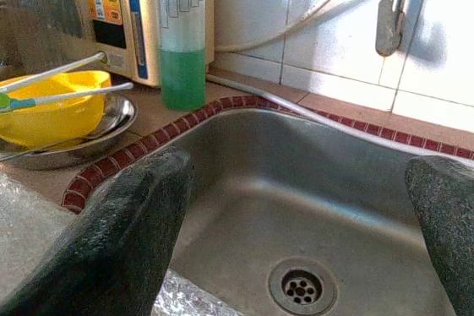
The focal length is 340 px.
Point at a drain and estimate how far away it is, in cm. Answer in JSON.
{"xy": [302, 289], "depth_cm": 43.6}
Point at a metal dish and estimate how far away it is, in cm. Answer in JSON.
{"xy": [121, 111], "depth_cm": 38.9}
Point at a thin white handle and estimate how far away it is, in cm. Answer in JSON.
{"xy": [100, 55], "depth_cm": 49.3}
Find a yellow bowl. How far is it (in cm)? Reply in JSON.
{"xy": [53, 122], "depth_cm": 31.8}
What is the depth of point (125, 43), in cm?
46.8
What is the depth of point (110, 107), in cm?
39.1
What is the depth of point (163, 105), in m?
0.47
